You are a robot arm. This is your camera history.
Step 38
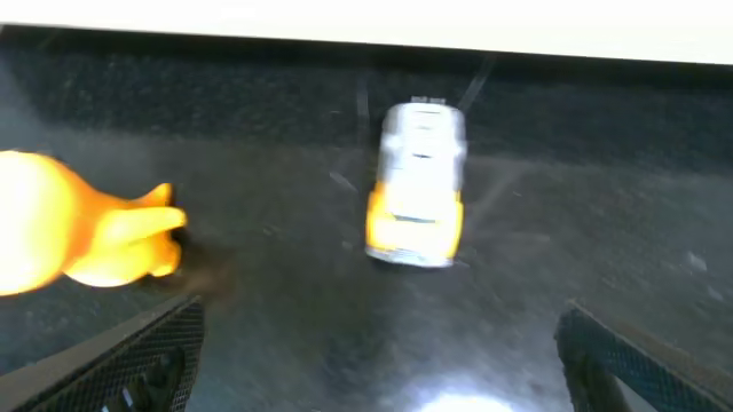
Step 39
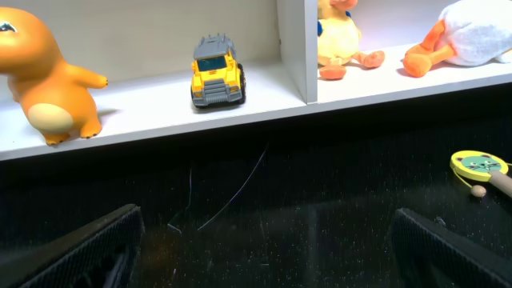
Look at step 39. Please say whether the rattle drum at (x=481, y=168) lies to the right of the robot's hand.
Yep.
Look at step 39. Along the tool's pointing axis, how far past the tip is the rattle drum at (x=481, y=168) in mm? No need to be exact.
Roughly 192 mm.
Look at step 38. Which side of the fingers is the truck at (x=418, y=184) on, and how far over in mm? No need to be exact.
28 mm right.
